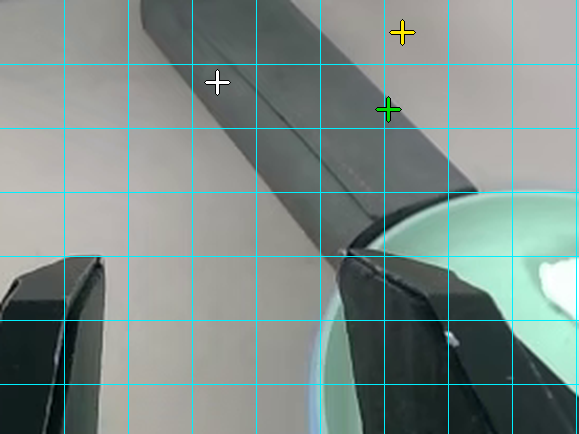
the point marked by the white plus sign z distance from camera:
29 cm
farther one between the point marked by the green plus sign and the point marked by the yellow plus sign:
the point marked by the yellow plus sign
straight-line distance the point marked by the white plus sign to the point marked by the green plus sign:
6 cm
